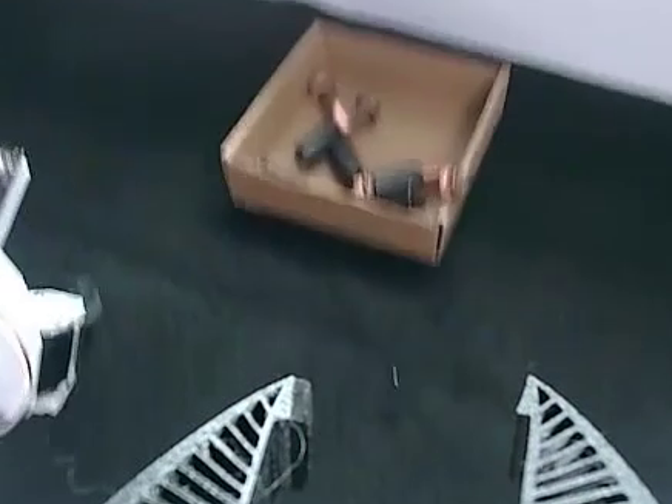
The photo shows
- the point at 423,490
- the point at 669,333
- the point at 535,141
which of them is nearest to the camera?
the point at 423,490

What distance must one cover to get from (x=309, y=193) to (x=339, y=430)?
5.92 inches

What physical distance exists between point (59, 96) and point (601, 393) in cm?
44.5

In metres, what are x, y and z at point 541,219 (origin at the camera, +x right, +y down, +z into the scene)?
(0.135, -0.021, 0.455)

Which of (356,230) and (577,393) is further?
(356,230)

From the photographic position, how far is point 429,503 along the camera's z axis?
0.340m

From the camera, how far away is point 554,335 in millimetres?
399

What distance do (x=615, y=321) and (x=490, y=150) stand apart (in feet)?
0.521

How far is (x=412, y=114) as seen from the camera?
52.2 centimetres

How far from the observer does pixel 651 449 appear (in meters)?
0.352

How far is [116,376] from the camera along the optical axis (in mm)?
393

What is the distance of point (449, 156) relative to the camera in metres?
0.493

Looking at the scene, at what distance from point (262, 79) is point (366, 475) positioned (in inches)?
13.07

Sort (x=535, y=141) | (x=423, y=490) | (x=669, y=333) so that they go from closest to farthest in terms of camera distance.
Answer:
1. (x=423, y=490)
2. (x=669, y=333)
3. (x=535, y=141)

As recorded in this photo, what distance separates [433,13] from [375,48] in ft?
0.255

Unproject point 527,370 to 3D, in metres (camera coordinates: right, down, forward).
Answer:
(0.108, 0.067, 0.384)

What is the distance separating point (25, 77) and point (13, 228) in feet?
0.528

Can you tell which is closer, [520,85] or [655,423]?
[655,423]

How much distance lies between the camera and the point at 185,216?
469mm

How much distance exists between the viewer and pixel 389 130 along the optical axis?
51.4cm

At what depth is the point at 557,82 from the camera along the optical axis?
543 millimetres

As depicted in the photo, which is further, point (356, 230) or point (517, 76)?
point (517, 76)

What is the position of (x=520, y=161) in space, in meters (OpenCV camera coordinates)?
(0.130, -0.064, 0.491)
